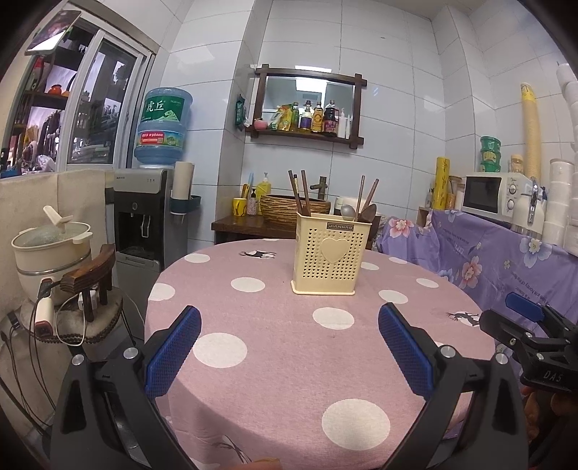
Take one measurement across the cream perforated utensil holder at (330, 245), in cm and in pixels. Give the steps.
True span ≈ 13.5 cm
Edge pixels: (295, 252), (362, 258)
Span in pixels = √((362 − 295)² + (258 − 252)²) = 67 px
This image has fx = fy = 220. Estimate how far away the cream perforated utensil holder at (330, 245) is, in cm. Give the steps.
Depth = focal length × true span ÷ span in pixels = 220 × 13.5 ÷ 67 = 44.3 cm
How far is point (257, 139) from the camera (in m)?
1.37
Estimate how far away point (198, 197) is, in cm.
103.9
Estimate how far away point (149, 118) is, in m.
0.75
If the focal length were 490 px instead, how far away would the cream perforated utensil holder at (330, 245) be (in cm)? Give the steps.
Depth = focal length × true span ÷ span in pixels = 490 × 13.5 ÷ 67 = 98.7 cm
